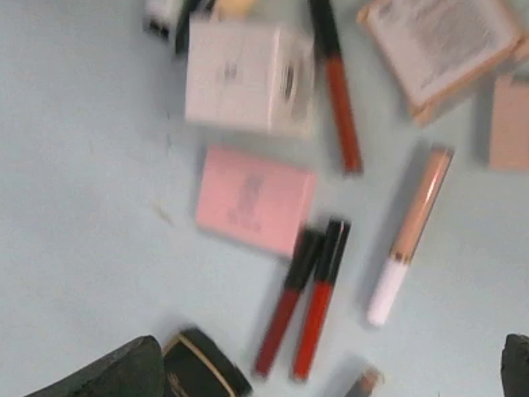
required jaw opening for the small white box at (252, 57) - 0.069 metres.
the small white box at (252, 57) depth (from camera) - 0.302 metres.
